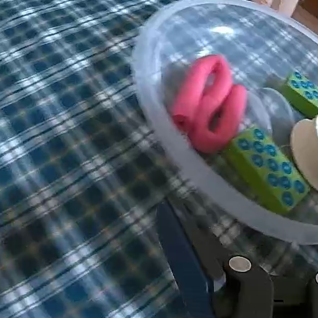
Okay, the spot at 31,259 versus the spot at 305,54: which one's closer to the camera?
spot at 31,259
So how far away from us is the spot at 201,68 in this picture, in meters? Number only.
0.223
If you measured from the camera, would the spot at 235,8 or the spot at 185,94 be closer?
spot at 185,94
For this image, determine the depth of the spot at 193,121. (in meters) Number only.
0.199
